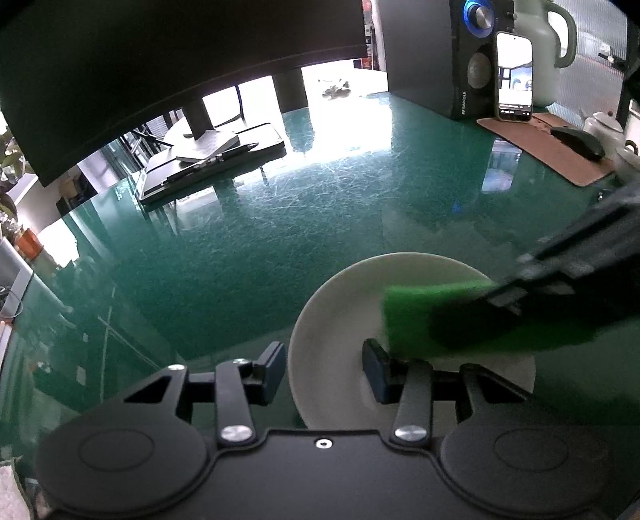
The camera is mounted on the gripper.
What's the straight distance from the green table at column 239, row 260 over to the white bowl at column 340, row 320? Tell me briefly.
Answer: Somewhere around 13.4 centimetres.
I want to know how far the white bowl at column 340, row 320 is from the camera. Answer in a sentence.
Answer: That's 16.2 centimetres.
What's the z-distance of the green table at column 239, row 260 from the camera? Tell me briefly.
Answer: 25.9 centimetres or so.
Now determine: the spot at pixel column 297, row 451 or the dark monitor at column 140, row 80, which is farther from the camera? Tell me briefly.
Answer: Looks like the dark monitor at column 140, row 80.
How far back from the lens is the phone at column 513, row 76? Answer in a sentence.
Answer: I'd say 33.2 centimetres.
